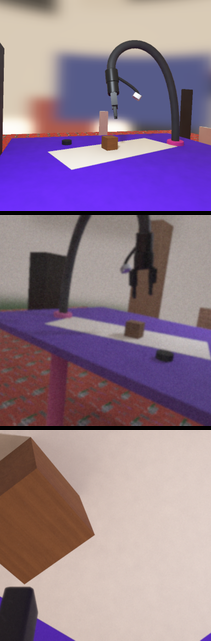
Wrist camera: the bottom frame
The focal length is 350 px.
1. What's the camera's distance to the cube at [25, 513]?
0.205 meters
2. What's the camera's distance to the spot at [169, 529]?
0.310 meters
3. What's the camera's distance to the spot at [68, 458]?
0.254 meters
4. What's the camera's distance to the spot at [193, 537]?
0.321 meters
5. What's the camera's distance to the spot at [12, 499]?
0.198 meters
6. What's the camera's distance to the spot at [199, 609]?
0.376 meters
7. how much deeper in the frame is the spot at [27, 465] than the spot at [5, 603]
0.089 meters
